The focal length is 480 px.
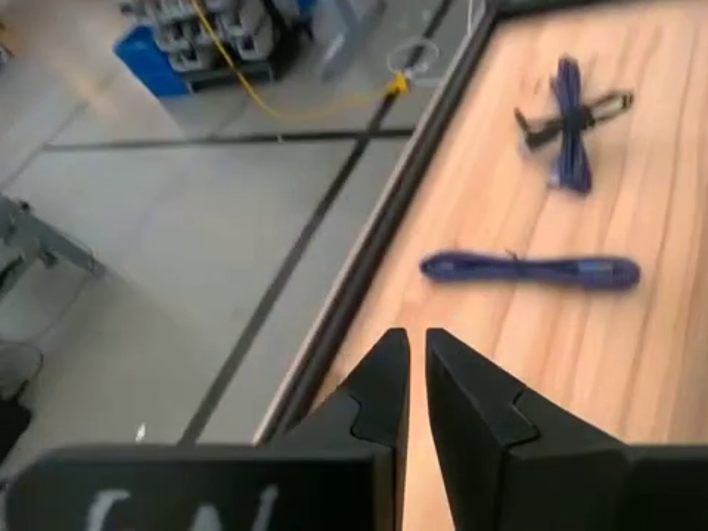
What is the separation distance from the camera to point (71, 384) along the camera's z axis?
207.1cm

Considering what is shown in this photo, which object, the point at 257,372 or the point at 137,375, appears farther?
the point at 137,375

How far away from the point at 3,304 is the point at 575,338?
327.4 centimetres

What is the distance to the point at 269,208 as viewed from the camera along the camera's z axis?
2.166 meters

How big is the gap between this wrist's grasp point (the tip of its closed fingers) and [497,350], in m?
0.260

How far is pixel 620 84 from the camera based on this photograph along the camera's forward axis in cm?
44.4

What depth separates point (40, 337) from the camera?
7.907 ft

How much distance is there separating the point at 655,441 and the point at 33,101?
6379 millimetres

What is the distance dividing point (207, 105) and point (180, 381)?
6.704 feet

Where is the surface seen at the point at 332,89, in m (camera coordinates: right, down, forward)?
(-0.110, -0.931, 2.536)

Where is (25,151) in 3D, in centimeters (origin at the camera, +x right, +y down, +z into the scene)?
(-288.2, -100.6, 430.7)

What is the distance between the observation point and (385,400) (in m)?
0.070

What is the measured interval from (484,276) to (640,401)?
145 millimetres

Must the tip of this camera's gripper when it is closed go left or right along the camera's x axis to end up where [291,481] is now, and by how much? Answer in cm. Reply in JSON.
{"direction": "left", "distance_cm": 2.0}

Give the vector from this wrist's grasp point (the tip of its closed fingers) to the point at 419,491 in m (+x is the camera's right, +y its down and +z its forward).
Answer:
(0.029, 0.132, 0.208)

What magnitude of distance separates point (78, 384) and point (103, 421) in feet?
1.016

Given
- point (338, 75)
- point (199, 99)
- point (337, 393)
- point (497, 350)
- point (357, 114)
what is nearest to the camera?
point (337, 393)

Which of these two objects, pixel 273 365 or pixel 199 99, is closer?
pixel 273 365

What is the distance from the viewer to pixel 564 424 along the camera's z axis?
62 millimetres

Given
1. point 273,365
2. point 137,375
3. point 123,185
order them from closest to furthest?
point 273,365, point 137,375, point 123,185

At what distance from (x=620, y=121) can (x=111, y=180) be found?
130.00 inches

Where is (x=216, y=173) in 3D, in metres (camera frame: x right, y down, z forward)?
(-0.731, -0.491, 2.581)

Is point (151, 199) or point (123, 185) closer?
point (151, 199)

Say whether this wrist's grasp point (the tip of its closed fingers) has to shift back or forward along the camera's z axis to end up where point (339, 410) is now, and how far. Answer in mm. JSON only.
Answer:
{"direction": "back", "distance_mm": 42}

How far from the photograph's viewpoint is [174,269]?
7.306ft

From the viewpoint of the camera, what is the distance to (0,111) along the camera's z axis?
5.545 meters

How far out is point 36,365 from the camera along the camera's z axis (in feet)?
7.437
